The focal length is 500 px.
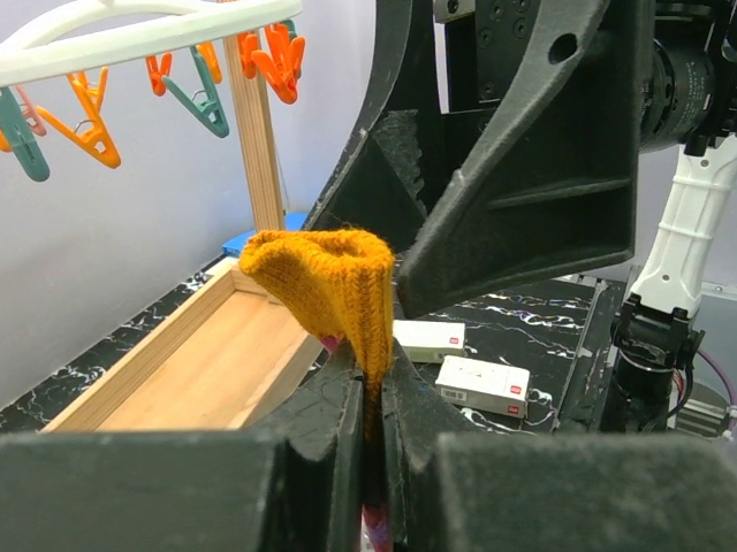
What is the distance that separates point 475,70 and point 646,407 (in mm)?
526

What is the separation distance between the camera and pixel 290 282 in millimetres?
125

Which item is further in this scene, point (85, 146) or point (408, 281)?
point (85, 146)

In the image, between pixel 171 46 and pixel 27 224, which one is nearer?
pixel 171 46

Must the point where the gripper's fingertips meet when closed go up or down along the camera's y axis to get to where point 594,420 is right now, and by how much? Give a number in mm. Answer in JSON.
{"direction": "down", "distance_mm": 158}

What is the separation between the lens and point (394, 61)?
17.9 centimetres

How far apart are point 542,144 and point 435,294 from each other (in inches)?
2.21

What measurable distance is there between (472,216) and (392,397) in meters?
0.060

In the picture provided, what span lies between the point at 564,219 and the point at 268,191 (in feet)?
2.023

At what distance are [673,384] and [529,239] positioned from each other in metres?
0.583

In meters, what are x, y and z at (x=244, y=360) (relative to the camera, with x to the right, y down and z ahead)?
(-0.184, 0.126, 0.744)

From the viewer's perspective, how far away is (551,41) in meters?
0.135

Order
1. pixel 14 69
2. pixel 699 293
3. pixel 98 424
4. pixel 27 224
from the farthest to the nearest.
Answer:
pixel 27 224 > pixel 98 424 > pixel 699 293 > pixel 14 69

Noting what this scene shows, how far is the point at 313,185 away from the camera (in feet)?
3.662

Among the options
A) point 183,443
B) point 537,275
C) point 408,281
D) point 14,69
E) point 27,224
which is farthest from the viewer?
point 27,224

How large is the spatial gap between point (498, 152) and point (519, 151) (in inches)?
0.40

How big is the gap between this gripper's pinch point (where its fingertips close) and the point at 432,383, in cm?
53.8

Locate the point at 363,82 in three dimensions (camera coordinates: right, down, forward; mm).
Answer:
(-9, -353, 908)

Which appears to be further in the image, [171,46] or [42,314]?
[42,314]

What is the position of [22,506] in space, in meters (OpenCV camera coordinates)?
(-0.021, 0.014, 0.031)

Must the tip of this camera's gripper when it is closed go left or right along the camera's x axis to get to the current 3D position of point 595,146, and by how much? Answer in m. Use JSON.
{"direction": "right", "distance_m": 0.068}

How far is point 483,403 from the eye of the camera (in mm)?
618

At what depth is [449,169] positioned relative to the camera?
0.645 ft

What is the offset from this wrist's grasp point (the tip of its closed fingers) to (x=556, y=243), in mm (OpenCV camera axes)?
(58, -29, 5)

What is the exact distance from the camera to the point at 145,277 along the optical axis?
0.891 m

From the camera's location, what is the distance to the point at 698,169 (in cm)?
47.3

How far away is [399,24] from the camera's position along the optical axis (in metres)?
0.181
